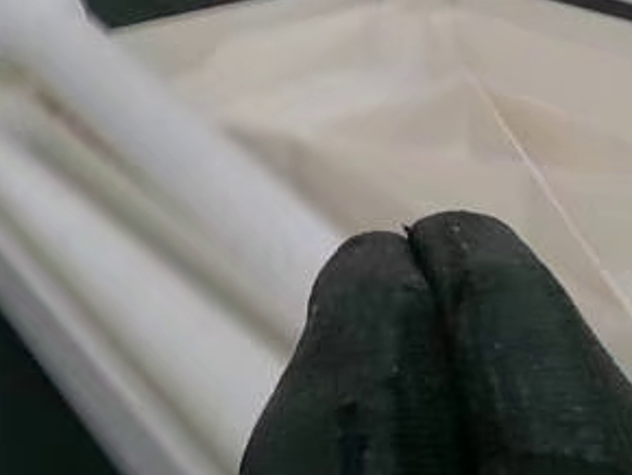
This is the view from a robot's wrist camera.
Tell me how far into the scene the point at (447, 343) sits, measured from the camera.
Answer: 7.2cm
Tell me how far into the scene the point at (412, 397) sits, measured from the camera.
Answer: 6.5cm
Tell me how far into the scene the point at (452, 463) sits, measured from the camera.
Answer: 6.2cm
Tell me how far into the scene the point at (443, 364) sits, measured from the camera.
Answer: 7.0cm
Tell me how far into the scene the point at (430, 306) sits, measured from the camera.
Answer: 7.7cm
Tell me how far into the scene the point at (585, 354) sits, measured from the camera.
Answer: 6.8cm
